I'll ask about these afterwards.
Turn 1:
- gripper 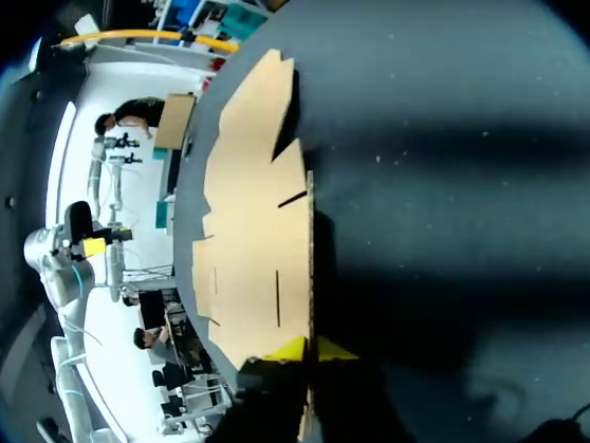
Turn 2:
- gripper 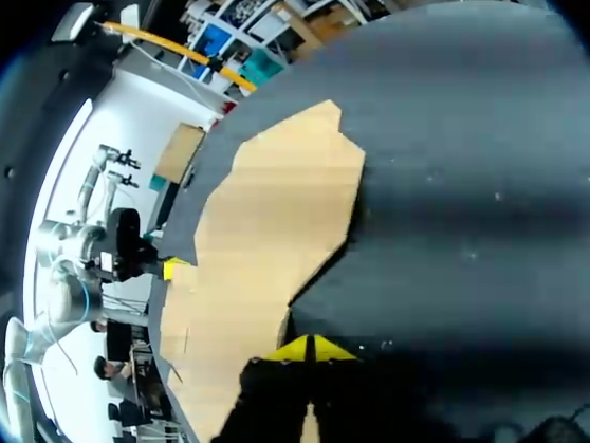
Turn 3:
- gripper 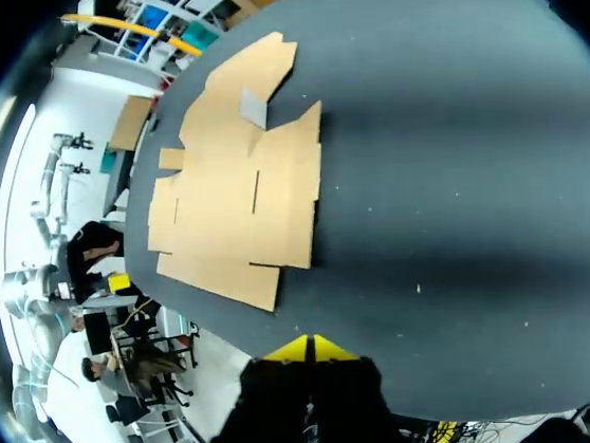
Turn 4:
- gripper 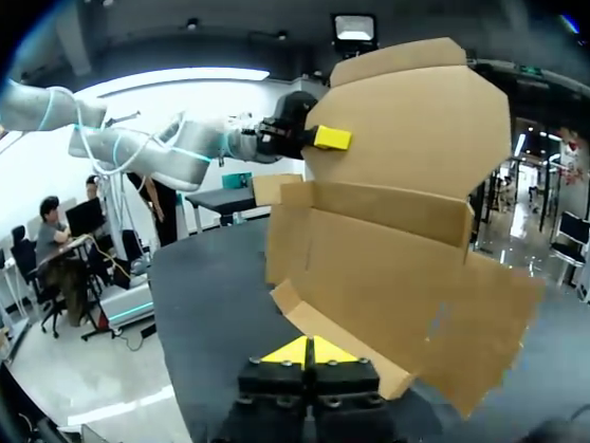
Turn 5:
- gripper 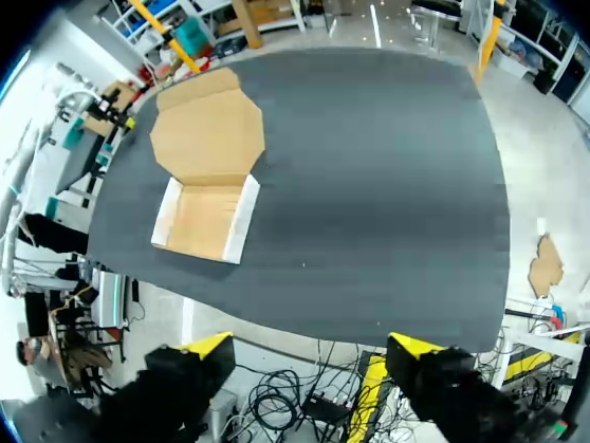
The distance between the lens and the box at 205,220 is 40 cm.
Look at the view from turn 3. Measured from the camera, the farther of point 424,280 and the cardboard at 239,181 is the cardboard at 239,181.
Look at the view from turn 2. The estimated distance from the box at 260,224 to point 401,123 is 14 cm.
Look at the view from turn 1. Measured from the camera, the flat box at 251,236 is 21 cm away.
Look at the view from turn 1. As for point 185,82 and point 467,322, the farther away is point 185,82.
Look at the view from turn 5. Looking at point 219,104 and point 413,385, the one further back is point 219,104.
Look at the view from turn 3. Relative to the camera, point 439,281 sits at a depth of 11 cm.
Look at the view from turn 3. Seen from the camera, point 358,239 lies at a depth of 15 cm.
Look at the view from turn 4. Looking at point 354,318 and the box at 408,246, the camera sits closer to the box at 408,246.
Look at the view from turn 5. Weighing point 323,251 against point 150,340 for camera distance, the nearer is point 323,251.
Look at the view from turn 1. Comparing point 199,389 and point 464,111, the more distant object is point 199,389.
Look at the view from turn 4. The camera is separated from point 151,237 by 257 cm.
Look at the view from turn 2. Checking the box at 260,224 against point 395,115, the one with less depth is point 395,115.
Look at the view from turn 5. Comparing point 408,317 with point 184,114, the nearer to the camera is point 408,317.
